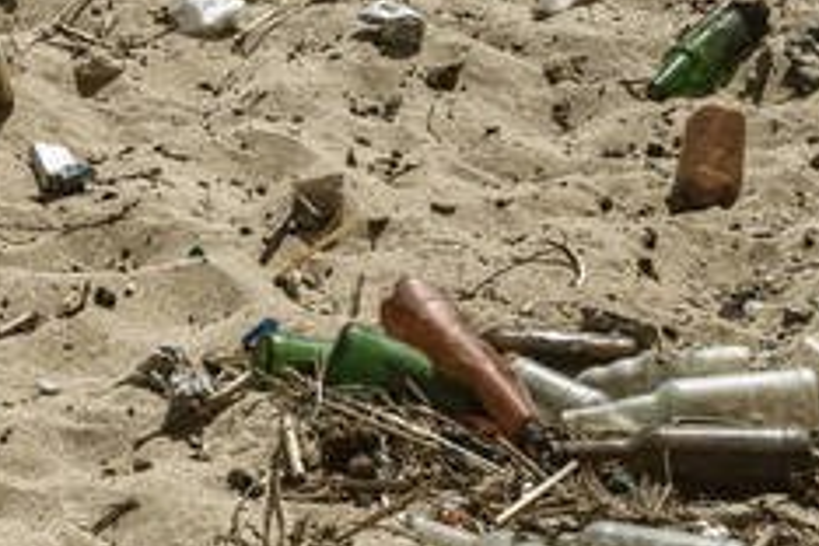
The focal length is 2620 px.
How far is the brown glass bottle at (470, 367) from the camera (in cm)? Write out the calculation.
Edges: (389, 288), (541, 423)
True span ≈ 34.0 cm
Span in the image = sqrt((541 - 389)^2 + (423 - 288)^2) = 203 px
Distance = focal length * true span / span in the image = 2620 * 34.0 / 203 = 438.8 cm
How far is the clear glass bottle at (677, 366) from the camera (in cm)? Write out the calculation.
Edges: (585, 385), (750, 347)
True span ≈ 29.0 cm
Span in the image = sqrt((750 - 585)^2 + (385 - 347)^2) = 169 px
Distance = focal length * true span / span in the image = 2620 * 29.0 / 169 = 449.6 cm
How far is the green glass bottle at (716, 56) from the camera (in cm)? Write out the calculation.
Edges: (756, 0), (666, 100)
True span ≈ 28.9 cm
Span in the image = sqrt((756 - 666)^2 + (100 - 0)^2) = 135 px
Distance = focal length * true span / span in the image = 2620 * 28.9 / 135 = 560.9 cm
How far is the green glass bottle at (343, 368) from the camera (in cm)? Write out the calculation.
Edges: (246, 352), (467, 395)
True span ≈ 37.5 cm
Span in the image = sqrt((467 - 246)^2 + (395 - 352)^2) = 225 px
Distance = focal length * true span / span in the image = 2620 * 37.5 / 225 = 436.7 cm
